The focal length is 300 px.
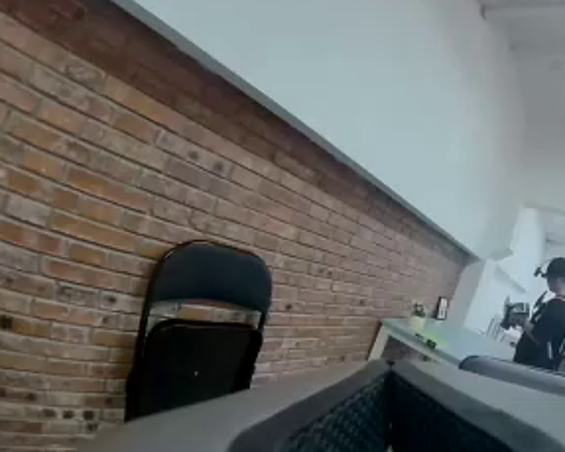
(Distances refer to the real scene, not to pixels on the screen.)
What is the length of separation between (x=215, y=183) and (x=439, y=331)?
1.65m

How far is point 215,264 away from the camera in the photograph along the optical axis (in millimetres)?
989

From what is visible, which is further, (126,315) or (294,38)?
(126,315)

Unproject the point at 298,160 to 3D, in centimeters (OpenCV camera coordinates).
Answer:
(5.2, -24.3, 110.8)

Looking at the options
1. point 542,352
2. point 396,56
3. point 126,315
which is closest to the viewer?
point 126,315

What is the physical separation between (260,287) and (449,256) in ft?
5.92

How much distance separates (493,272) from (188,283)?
9.343 feet

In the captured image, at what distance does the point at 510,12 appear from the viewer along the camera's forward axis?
1.20 m

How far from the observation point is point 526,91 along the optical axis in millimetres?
2120

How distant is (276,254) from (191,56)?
28.36 inches

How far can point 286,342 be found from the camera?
51.68 inches

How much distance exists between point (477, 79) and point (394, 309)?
1639 millimetres

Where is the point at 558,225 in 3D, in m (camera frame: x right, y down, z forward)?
(4.610, 0.001, 3.619)

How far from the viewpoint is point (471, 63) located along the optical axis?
1408mm

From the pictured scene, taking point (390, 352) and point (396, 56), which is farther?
point (390, 352)

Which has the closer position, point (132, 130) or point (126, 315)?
point (132, 130)

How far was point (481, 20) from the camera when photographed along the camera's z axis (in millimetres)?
1349

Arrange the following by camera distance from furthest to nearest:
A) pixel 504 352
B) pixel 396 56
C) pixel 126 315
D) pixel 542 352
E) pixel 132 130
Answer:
pixel 504 352
pixel 542 352
pixel 396 56
pixel 126 315
pixel 132 130

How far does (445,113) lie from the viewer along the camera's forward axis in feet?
4.48

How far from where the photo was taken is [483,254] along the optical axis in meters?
2.35

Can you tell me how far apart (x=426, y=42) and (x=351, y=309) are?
55.24 inches

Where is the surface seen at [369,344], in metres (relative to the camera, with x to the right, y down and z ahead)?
(0.501, 0.752, 1.736)

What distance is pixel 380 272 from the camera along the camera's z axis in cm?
161.8
